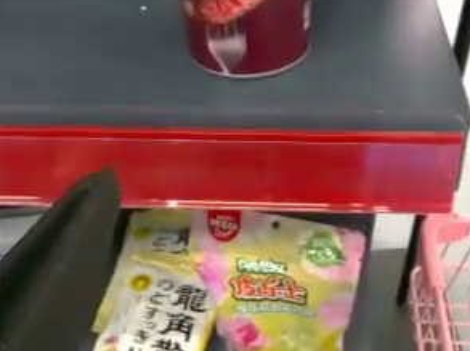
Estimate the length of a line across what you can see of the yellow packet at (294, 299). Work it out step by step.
Physical span ≈ 14.8 cm
Endpoints: (206, 282), (351, 310)
Span in pixels = √((351 − 206)² + (310 − 282)²) = 148 px
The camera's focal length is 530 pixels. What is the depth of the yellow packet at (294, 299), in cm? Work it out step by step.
Depth = focal length × physical span / span in pixels = 530 × 14.8 / 148 = 53.0 cm
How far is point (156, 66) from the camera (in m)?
0.278
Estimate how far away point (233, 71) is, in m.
0.262
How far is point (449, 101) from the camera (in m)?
0.248
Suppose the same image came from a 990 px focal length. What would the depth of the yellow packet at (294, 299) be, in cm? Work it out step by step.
Depth = focal length × physical span / span in pixels = 990 × 14.8 / 148 = 99.0 cm
